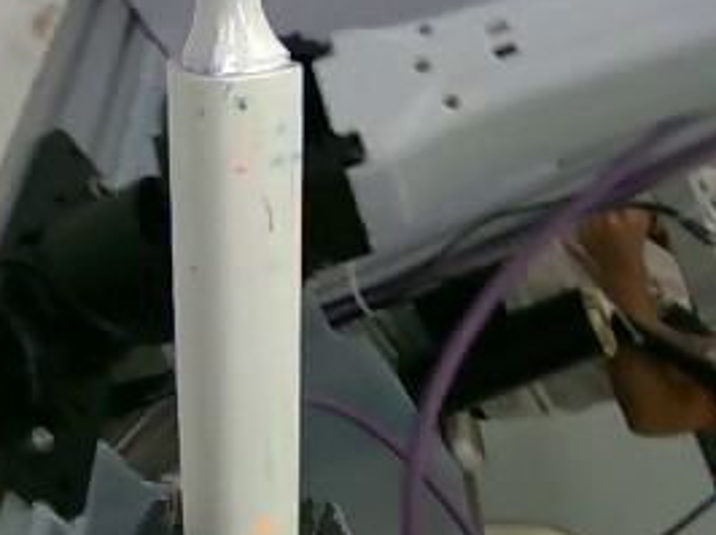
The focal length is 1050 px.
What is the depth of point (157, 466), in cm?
48.0
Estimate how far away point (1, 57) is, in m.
0.506
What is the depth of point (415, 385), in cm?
91.3
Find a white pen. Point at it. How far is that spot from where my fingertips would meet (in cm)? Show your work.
Where the fingertips would meet: pixel (270, 512), depth ≈ 14.8 cm
White pen: pixel (238, 81), depth ≈ 9.1 cm
Forward = object depth - fingertip depth = 9.1 - 14.8 = -5.7 cm
Right of the fingertips ≈ 0.0 cm
Down from the fingertips ≈ -4.7 cm
Straight-line distance = √(forward² + right² + down²) = √((-5.7)² + 0.0² + (-4.7)²) = 7.4 cm
